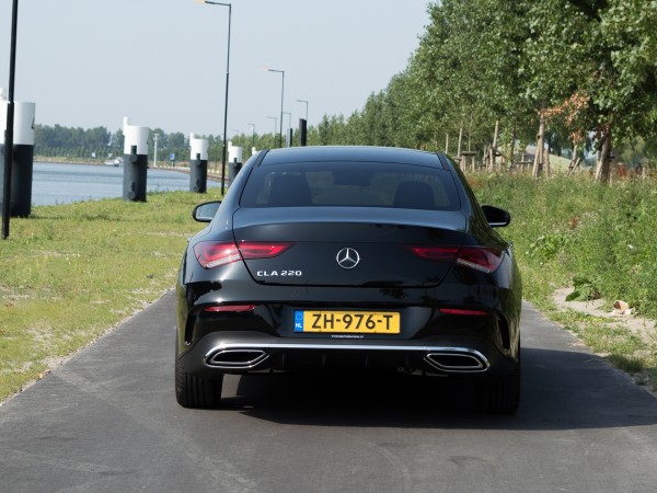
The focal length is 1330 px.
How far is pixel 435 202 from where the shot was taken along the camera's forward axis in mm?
7822

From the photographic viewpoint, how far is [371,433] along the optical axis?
281 inches

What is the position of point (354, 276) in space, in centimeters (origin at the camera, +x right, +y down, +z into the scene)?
(14, 16, 707)

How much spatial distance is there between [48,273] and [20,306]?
3682mm

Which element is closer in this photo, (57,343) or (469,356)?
(469,356)

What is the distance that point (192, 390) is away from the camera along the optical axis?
774 cm

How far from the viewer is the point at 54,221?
29876 mm

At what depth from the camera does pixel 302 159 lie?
8.31m

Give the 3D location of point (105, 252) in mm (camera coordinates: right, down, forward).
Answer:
(-3526, 95, 21142)

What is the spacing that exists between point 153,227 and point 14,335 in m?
19.5

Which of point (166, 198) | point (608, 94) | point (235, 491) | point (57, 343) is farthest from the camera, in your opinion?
point (166, 198)

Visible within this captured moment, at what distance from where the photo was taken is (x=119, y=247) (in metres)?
22.6

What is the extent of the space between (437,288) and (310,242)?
72cm

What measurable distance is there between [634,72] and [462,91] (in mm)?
35105

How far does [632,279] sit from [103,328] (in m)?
5.54

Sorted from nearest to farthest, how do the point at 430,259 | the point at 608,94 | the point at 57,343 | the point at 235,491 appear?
the point at 235,491 → the point at 430,259 → the point at 57,343 → the point at 608,94

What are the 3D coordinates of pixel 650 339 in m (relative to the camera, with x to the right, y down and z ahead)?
(2.79, 0.80, 11.47)

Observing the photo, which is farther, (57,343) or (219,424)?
(57,343)

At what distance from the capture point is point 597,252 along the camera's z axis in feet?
52.4

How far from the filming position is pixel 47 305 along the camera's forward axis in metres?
13.1

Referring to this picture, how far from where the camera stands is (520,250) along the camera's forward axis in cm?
2214

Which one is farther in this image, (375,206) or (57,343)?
(57,343)

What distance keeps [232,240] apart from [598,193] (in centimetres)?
1657
